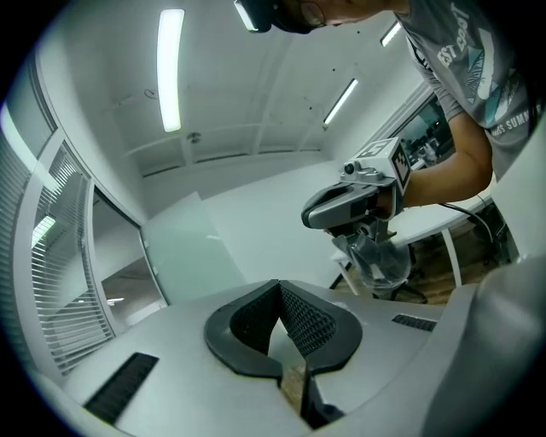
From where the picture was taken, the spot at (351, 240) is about 1058 mm away.
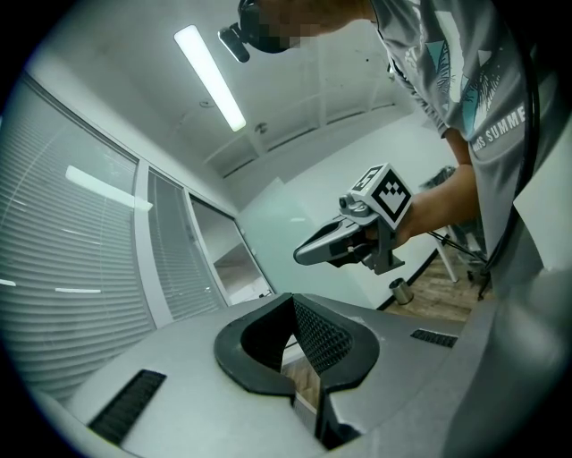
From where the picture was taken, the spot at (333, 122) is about 2053 mm away.
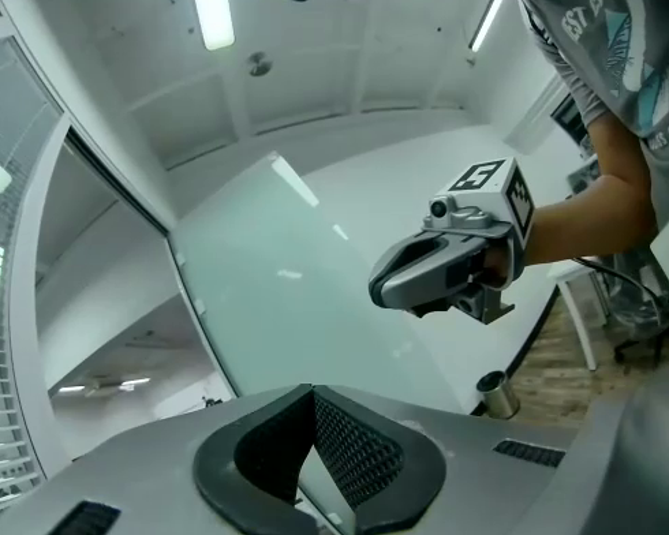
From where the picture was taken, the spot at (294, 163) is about 2363 mm away.
